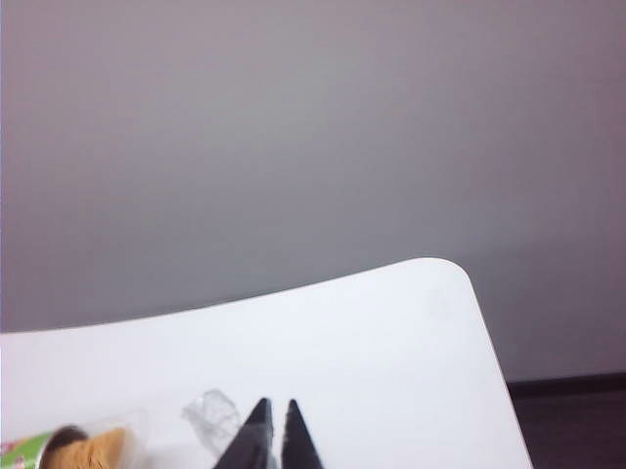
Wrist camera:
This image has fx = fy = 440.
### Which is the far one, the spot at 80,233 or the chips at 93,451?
the spot at 80,233

